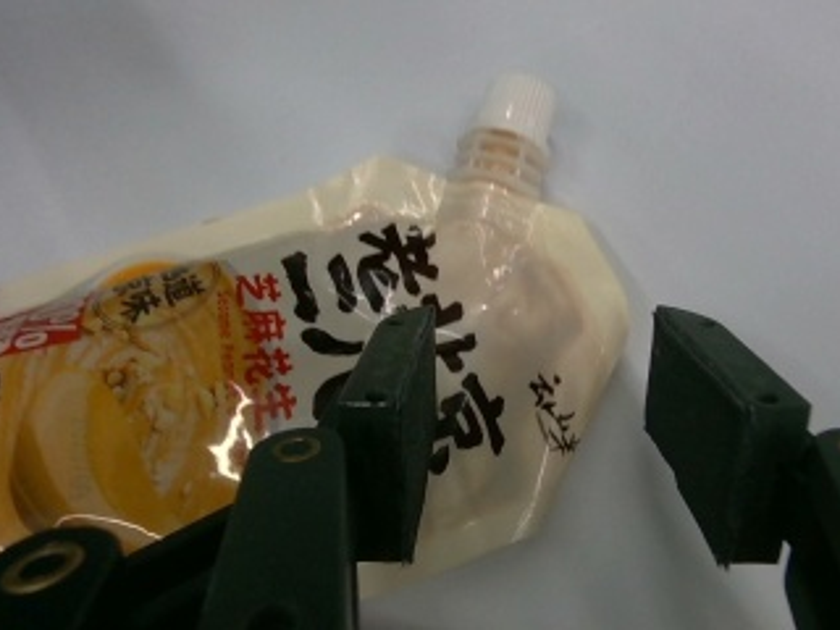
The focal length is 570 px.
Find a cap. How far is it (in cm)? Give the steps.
Position in the image: (518, 111)
Opposite edges: (487, 95), (549, 117)
Apparent span = √((549 - 487)² + (117 - 95)²) = 66 px
Physical span ≈ 1.5 cm
Distance = focal length · physical span / apparent span = 570 · 1.5 / 66 = 13.0 cm
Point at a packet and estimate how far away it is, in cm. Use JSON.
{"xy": [135, 360], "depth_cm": 10.8}
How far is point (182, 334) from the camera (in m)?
0.111
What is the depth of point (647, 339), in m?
0.125
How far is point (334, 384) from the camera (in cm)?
11.1
